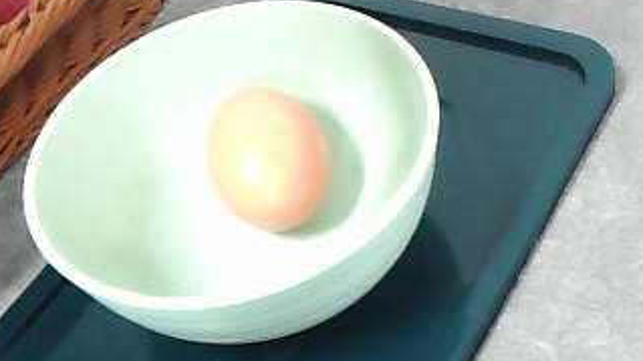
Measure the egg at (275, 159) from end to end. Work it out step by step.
Physical span ≈ 4.5 cm
Edge pixels: (208, 159), (329, 159)
Apparent span = 329 − 208 = 121 px
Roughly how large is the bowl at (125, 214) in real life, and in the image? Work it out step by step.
Physical span ≈ 12.9 cm
Edge pixels: (25, 171), (432, 171)
Apparent span = 432 − 25 = 407 px
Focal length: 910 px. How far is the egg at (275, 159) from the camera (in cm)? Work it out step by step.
Depth = focal length × physical span ÷ apparent span = 910 × 4.5 ÷ 121 = 33.8 cm
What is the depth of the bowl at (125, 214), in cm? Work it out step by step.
Depth = focal length × physical span ÷ apparent span = 910 × 12.9 ÷ 407 = 28.8 cm
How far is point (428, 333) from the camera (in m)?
0.307
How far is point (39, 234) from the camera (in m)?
0.273
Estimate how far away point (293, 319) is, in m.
0.274
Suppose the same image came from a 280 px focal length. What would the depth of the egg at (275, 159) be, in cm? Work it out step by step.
Depth = focal length × physical span ÷ apparent span = 280 × 4.5 ÷ 121 = 10.4 cm
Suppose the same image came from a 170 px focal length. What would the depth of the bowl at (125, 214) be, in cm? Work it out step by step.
Depth = focal length × physical span ÷ apparent span = 170 × 12.9 ÷ 407 = 5.4 cm
